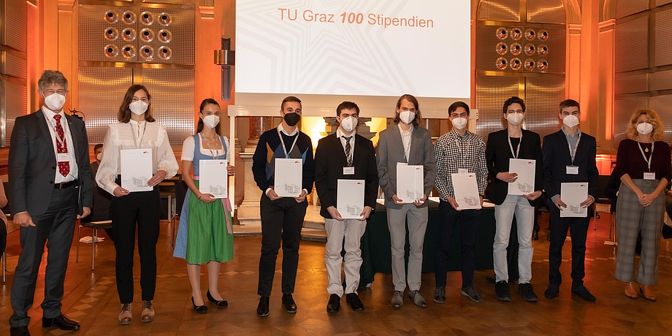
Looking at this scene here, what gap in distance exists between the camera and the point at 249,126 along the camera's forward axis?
27.9 ft

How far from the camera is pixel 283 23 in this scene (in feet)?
19.5

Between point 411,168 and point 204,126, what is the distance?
59.7 inches

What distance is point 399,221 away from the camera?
3.92 metres

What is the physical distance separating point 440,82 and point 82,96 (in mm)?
6135

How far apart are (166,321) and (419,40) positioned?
4.20 m

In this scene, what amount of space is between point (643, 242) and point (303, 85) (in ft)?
12.1

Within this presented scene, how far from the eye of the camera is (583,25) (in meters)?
10.3

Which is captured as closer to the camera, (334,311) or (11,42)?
(334,311)

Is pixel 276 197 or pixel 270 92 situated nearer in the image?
pixel 276 197

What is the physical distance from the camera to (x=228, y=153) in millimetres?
3873

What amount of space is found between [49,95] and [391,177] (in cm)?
233

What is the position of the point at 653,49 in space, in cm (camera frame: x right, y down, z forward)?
(537, -201, 888)

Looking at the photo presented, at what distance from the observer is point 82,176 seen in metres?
3.46

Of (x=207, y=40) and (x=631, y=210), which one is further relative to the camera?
(x=207, y=40)

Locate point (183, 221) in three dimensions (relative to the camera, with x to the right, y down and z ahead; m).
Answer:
(-1.10, 0.39, 3.79)

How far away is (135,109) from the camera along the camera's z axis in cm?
345

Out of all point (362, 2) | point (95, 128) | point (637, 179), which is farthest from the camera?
point (95, 128)

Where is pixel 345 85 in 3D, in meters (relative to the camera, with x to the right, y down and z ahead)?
(0.11, -0.95, 6.07)

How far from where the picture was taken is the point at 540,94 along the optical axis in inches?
410

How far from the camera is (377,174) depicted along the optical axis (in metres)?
3.84

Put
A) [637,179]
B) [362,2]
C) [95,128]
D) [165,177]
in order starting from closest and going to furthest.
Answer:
1. [165,177]
2. [637,179]
3. [362,2]
4. [95,128]

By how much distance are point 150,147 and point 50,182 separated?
63cm
